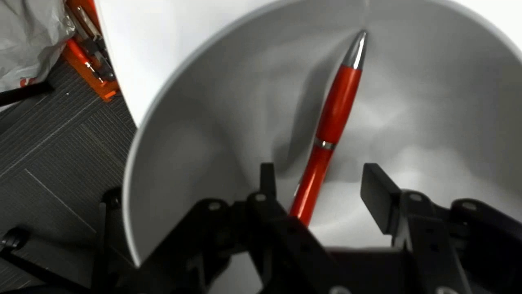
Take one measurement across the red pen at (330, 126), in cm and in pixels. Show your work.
Real size: about 1.2 cm
Opposite edges: (319, 123), (342, 131)
Size in the image = sqrt((342 - 319)^2 + (131 - 123)^2) = 24 px
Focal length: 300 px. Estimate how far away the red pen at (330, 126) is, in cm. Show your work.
Depth = focal length * real size / size in the image = 300 * 1.2 / 24 = 15.0 cm
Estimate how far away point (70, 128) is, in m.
0.925
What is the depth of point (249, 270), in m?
0.163
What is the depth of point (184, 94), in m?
0.103
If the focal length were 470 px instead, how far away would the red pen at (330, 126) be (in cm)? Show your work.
Depth = focal length * real size / size in the image = 470 * 1.2 / 24 = 23.5 cm
